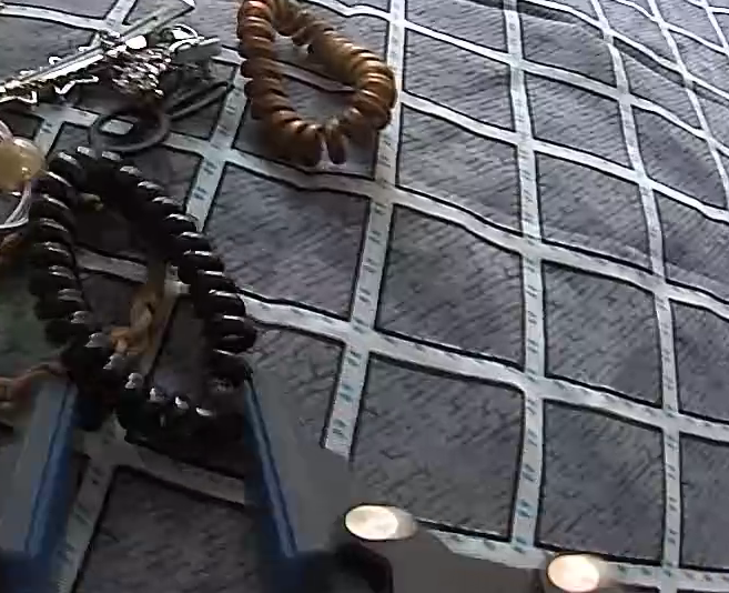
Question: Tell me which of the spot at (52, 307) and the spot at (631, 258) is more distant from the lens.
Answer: the spot at (631, 258)

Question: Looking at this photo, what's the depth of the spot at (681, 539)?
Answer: approximately 147 millimeters

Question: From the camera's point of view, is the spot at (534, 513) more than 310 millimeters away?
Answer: no

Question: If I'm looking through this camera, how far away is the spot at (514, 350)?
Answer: approximately 159 millimeters

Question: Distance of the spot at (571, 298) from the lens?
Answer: approximately 174 millimeters

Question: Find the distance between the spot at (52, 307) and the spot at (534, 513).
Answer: approximately 107 millimeters

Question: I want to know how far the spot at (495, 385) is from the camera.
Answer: approximately 152 millimeters

